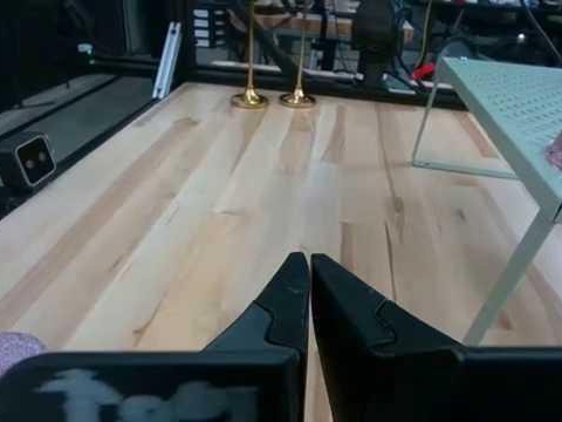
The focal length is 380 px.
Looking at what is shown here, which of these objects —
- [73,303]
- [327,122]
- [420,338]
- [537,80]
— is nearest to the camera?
[420,338]

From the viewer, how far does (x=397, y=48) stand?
671 millimetres

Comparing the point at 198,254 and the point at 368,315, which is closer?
the point at 368,315

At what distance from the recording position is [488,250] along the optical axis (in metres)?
0.356

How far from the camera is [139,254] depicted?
32.4 centimetres

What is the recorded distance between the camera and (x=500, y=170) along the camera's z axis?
49.4cm

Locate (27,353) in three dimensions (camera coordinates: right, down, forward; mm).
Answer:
(-134, 75, 198)

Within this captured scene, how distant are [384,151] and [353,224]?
0.185m

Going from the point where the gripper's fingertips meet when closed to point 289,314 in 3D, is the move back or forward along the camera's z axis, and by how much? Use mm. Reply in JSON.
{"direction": "back", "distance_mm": 40}

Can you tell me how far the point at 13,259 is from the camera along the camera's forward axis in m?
0.309

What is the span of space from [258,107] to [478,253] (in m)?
0.419

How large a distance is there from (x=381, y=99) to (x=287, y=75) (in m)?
0.182

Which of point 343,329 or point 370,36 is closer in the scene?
point 343,329

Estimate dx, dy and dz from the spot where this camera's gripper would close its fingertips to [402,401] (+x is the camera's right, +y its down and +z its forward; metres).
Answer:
(0.006, 0.008, -0.058)

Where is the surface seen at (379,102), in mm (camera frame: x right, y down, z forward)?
(182, -199, 692)

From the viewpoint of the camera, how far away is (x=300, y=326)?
0.214 ft

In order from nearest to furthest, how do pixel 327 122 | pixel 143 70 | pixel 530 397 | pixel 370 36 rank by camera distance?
pixel 530 397
pixel 327 122
pixel 370 36
pixel 143 70

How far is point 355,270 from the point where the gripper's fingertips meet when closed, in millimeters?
224

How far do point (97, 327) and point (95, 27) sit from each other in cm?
71.0

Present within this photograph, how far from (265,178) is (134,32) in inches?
21.31

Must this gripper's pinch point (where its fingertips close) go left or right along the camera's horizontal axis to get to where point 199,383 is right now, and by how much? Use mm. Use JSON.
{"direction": "left", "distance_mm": 17}

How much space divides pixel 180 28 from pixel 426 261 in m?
0.603

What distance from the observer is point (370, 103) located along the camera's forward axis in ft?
2.241

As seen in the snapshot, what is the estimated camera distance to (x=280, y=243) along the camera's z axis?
13.71 inches

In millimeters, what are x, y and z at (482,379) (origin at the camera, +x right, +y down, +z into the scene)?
(19, 15, 35)

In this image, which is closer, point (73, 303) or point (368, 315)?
point (368, 315)

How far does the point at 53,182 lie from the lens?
1.335ft
